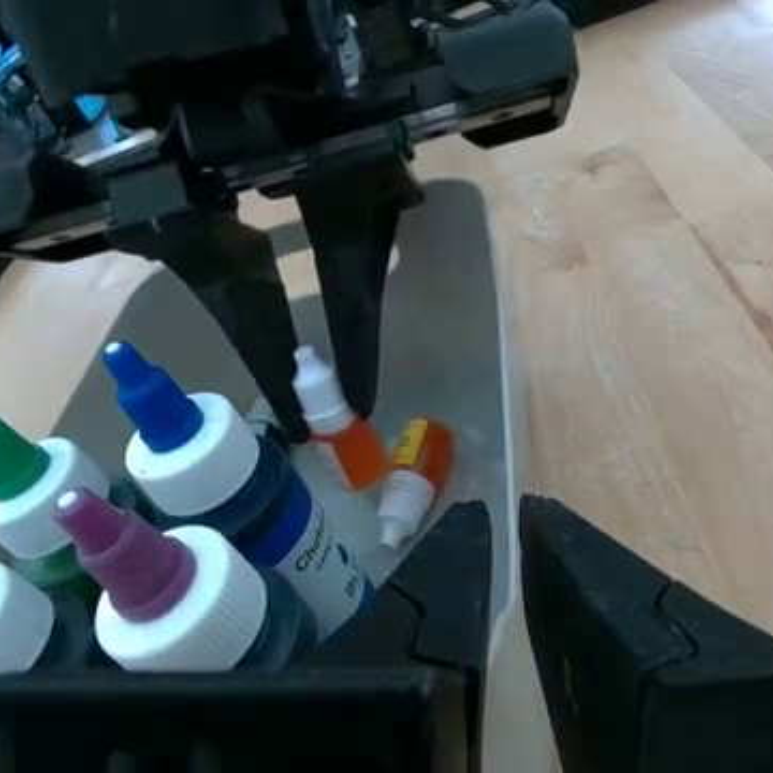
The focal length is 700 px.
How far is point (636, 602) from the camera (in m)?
0.07
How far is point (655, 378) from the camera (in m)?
0.26
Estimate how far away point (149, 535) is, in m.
0.12
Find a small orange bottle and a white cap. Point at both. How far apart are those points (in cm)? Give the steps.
Small orange bottle: at (424, 451), depth ~ 24.3 cm
White cap: at (192, 475), depth ~ 15.2 cm
Offset across the image ~ 5.0 cm
Depth offset = 24.3 - 15.2 = 9.1 cm
Straight-line distance = sqrt(offset across the image**2 + depth offset**2) = sqrt(5.0**2 + 9.1**2) = 10.4 cm
